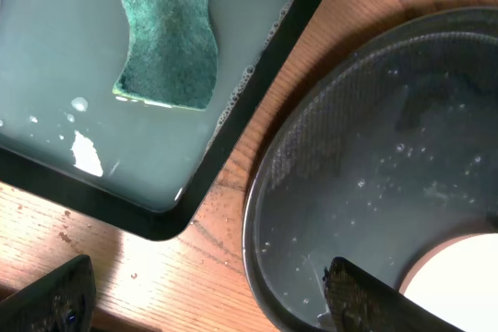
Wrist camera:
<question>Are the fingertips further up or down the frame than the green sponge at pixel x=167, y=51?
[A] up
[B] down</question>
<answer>B</answer>
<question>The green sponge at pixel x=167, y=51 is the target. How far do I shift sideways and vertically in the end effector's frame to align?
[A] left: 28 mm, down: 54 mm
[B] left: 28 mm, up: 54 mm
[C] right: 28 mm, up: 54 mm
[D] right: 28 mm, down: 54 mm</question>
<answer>B</answer>
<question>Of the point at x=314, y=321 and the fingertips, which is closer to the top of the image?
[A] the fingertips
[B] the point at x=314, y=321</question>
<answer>A</answer>
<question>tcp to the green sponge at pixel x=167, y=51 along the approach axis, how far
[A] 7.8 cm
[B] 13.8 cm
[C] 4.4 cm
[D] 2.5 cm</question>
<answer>B</answer>
